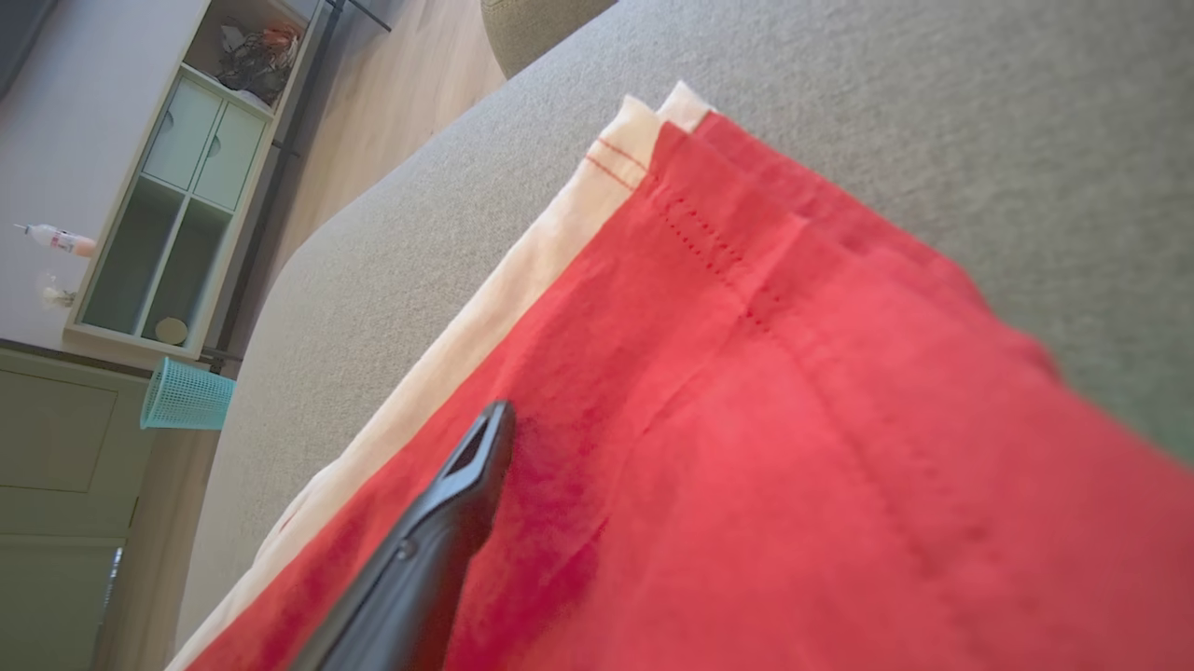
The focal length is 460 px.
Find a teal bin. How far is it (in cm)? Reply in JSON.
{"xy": [188, 394], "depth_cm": 154.8}
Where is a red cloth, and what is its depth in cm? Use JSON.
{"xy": [835, 444], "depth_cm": 7.1}
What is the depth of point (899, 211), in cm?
9.0
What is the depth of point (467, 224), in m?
0.206
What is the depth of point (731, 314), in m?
0.090
